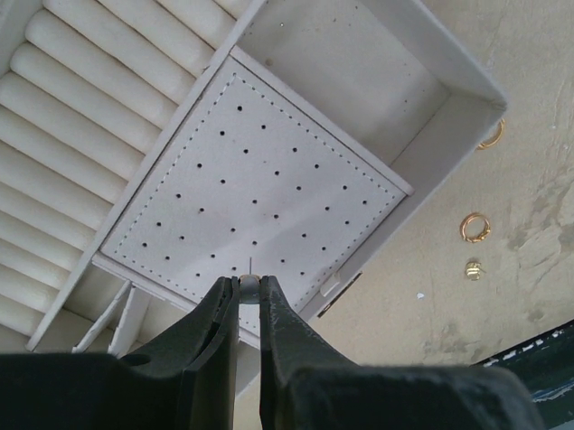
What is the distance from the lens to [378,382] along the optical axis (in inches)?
1.26

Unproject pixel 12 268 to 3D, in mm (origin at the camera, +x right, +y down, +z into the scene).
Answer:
(-127, 25, 172)

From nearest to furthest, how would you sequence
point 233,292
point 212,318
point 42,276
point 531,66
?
point 212,318
point 233,292
point 42,276
point 531,66

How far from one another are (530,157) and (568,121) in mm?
31

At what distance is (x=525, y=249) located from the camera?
11.63 inches

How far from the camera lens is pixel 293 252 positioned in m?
0.181

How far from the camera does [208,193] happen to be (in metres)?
0.165

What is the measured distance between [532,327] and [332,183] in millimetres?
268

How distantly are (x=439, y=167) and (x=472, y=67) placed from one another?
0.041 metres

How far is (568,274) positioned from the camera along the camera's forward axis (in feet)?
1.020

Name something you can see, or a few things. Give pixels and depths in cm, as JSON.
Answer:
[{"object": "stud", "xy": [249, 285], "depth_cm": 12.9}, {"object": "perforated panel", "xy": [261, 192], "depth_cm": 16.8}]

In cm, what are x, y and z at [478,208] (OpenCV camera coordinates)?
(13.3, -0.5, 27.5)

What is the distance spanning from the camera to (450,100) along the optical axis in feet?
0.625

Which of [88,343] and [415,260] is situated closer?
[88,343]

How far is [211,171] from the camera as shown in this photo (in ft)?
0.528

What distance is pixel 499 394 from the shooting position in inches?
1.31

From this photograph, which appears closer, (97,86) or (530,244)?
(97,86)

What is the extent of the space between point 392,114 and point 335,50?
0.042 metres
